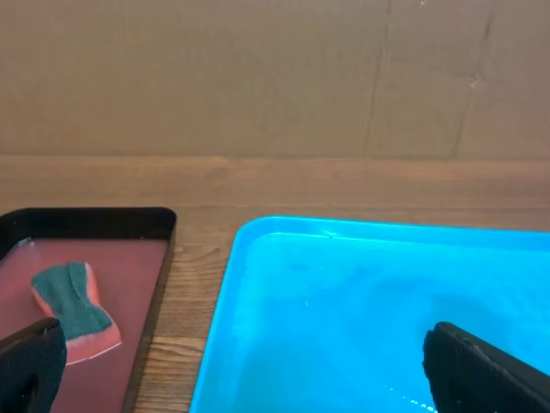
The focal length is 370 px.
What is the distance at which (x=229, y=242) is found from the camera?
1.329 feet

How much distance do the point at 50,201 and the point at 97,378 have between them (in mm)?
304

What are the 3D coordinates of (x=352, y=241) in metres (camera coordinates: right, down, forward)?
(0.082, 0.038, 0.409)

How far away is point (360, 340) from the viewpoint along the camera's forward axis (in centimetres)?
29.6

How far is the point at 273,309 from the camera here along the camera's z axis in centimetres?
32.0

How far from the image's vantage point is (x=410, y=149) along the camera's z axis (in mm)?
620

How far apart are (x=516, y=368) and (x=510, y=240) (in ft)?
1.286

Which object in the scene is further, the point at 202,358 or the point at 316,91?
the point at 316,91

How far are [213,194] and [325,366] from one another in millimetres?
285

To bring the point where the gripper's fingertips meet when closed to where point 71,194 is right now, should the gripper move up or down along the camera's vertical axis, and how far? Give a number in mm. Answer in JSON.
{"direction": "up", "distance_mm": 50}

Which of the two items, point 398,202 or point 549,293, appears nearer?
point 549,293

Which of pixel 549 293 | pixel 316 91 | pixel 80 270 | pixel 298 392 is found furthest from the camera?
pixel 316 91

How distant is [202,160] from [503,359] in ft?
1.813

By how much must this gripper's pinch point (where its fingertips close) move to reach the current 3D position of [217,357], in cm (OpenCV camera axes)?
(-3.4, 7.6, 17.3)

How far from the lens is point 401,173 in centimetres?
56.7

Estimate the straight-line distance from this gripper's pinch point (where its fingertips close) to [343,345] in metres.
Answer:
0.218

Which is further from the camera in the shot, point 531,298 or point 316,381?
point 531,298

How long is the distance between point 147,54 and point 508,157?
59.1 centimetres

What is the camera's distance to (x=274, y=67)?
55.1cm

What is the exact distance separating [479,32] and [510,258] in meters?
0.330

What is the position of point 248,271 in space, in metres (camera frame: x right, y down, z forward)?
(-0.027, 0.063, 0.361)

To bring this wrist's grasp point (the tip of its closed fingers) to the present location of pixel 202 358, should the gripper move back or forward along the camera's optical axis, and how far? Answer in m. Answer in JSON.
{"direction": "forward", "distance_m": 0.184}

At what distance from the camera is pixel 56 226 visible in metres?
0.383

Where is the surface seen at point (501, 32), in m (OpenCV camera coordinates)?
(0.313, -0.241, 0.537)

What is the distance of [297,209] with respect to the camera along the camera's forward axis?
470 millimetres

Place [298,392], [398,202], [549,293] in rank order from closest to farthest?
[298,392]
[549,293]
[398,202]

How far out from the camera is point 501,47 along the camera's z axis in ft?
1.796
